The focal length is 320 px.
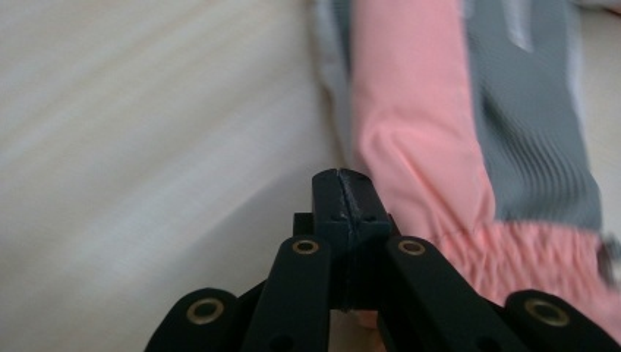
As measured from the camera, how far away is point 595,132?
14.5cm

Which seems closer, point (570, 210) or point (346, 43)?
point (570, 210)

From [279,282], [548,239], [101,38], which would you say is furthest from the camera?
[101,38]

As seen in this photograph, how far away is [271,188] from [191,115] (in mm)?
49

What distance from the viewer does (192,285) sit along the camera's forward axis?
0.397 feet

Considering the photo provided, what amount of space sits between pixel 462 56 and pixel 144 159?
13.6cm

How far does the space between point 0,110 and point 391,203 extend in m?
0.167

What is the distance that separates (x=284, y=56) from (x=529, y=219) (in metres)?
0.120

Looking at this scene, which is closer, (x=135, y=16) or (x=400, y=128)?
(x=400, y=128)

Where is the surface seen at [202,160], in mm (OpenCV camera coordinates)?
(-45, -7, 134)

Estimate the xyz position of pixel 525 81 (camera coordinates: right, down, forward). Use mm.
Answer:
(95, -42, 140)

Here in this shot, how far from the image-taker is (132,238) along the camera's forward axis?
0.125m

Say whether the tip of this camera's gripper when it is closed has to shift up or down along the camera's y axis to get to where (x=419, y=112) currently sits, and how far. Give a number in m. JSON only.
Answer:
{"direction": "up", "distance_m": 0.030}

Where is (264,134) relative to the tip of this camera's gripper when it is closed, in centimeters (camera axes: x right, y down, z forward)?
(-2.9, -2.6, 2.3)

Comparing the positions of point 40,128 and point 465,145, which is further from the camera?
point 40,128

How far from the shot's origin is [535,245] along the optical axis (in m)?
0.100

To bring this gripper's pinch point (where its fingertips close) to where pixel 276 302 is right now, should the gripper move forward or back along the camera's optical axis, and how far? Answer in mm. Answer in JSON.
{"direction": "back", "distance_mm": 57}

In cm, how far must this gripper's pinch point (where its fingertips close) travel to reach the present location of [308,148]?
3.1

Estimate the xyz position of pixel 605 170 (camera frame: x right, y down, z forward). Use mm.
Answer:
(131, -2, 140)

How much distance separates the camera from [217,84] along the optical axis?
0.469 ft

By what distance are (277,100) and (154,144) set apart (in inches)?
2.20

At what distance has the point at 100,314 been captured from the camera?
0.386ft

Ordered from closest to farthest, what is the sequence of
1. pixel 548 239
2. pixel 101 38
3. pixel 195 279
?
pixel 548 239, pixel 195 279, pixel 101 38

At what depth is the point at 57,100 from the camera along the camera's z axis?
0.138m

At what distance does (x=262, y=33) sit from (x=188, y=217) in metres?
0.092

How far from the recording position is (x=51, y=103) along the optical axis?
0.138m

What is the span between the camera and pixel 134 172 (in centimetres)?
13.2
